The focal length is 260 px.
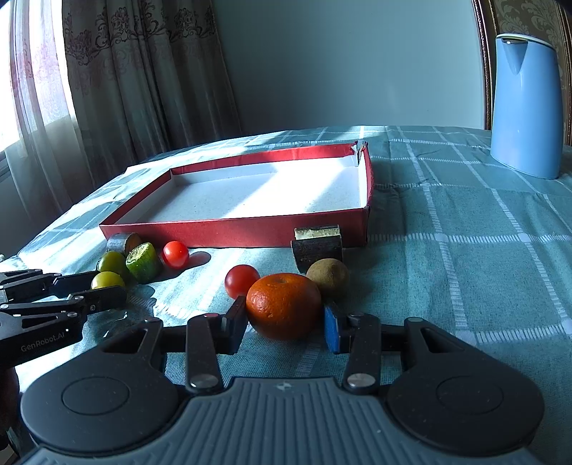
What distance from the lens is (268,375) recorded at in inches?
5.04

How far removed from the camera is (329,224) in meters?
0.208

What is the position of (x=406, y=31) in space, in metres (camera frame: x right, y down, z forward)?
(0.471, -0.790, 0.711)

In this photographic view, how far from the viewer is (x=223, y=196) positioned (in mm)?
352

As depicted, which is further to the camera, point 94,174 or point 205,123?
point 205,123

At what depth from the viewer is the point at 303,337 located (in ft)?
0.461

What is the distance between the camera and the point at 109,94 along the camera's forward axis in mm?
787

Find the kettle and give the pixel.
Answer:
(524, 107)

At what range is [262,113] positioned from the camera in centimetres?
126.8

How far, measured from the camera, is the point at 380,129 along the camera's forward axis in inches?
22.08

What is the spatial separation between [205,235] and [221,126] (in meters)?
1.257

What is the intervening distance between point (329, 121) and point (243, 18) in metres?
0.712

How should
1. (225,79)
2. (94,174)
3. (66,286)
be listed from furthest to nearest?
(225,79), (94,174), (66,286)

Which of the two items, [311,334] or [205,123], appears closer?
[311,334]

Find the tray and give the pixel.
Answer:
(232, 233)

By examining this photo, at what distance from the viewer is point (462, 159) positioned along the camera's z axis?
0.345 meters

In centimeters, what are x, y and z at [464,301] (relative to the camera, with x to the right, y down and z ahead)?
(12.0, 4.2, 14.4)

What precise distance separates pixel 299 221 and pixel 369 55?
102.1 centimetres

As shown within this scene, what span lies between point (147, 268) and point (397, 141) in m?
0.455
